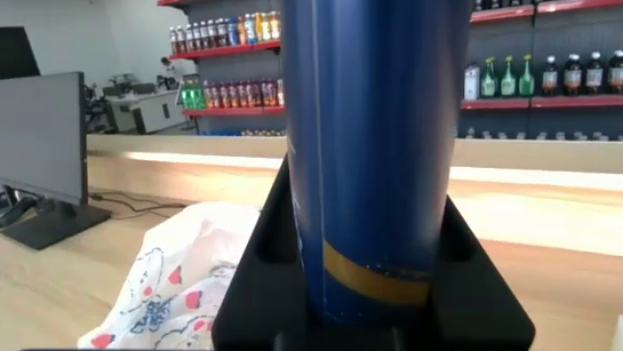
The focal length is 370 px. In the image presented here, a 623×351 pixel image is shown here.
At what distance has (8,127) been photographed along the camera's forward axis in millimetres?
997

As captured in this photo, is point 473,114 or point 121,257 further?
point 473,114

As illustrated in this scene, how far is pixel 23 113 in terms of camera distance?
3.122 feet

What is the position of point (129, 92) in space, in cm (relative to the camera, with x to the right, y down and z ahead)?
(-239.9, -110.8, 497.0)

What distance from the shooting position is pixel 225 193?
3.041 ft

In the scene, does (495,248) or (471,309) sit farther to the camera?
(495,248)

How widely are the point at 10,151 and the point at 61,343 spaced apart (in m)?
0.694

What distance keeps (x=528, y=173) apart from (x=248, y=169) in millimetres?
566

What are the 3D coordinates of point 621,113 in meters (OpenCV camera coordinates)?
(1.528, -0.304, 1.755)

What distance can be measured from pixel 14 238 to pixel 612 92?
2314 mm

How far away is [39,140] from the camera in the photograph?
0.909 m

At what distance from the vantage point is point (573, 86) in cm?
172.6

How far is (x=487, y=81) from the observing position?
1.924 meters

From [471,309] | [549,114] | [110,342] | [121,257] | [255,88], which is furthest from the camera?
[255,88]

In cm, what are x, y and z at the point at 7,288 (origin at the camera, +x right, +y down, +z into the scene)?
(-55.5, 20.7, 70.4)

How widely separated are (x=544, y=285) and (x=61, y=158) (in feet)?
3.197

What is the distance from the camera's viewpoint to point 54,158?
34.48 inches

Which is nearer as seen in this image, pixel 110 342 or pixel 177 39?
pixel 110 342

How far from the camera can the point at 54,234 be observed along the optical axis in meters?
0.899

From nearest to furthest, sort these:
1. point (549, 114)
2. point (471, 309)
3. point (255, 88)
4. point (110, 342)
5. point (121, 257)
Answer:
point (471, 309)
point (110, 342)
point (121, 257)
point (549, 114)
point (255, 88)

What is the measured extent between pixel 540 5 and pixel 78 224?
80.30 inches

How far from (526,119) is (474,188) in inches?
65.89

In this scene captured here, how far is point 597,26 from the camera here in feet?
5.706
